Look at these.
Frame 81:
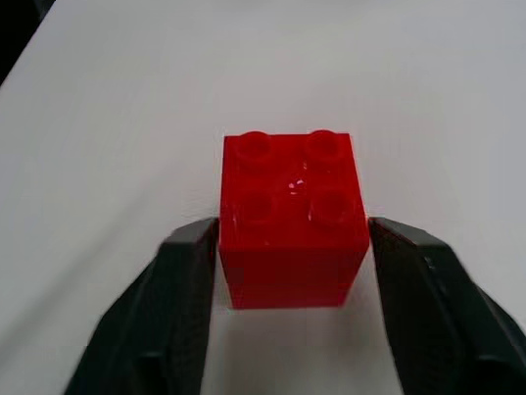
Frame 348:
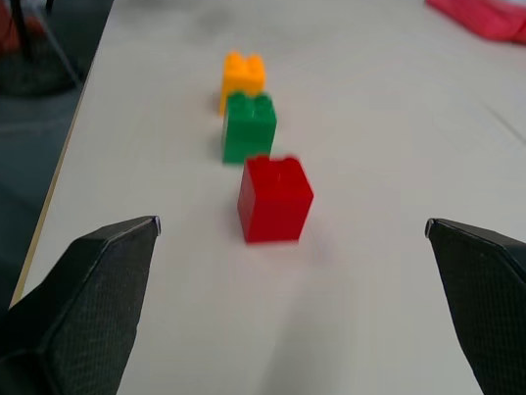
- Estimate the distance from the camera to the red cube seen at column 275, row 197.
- Approximately 180 mm
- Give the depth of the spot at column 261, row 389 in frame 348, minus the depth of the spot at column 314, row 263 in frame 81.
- 60 mm
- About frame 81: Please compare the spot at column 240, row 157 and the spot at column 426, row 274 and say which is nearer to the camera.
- The spot at column 426, row 274
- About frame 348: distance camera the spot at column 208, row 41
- Approximately 383 mm
